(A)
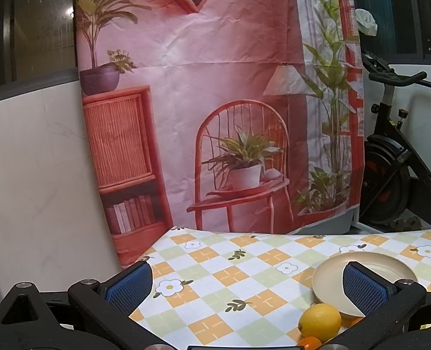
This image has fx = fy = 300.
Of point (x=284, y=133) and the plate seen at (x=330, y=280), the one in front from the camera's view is the plate seen at (x=330, y=280).
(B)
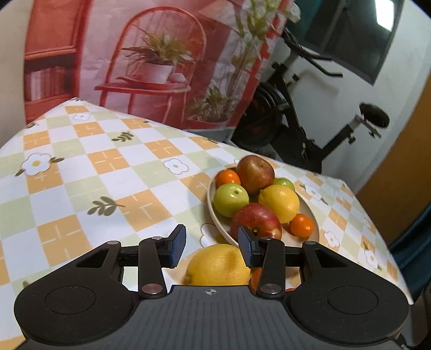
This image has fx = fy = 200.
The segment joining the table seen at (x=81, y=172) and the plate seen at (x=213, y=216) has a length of 8 inches.
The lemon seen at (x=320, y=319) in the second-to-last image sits 14 inches from the camera.
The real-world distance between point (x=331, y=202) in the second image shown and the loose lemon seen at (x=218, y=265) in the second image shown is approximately 16 inches.
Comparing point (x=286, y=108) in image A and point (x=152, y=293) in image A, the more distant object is point (x=286, y=108) in image A.
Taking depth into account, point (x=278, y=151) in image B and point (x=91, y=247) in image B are 53 inches apart.
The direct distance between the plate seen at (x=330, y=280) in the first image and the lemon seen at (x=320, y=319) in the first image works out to 6 inches.
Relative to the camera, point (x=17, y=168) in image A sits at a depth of 40 inches.
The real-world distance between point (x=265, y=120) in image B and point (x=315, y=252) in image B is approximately 53 inches.
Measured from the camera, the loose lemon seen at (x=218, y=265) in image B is 7 inches away.
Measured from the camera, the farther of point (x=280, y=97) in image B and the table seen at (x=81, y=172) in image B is point (x=280, y=97) in image B.
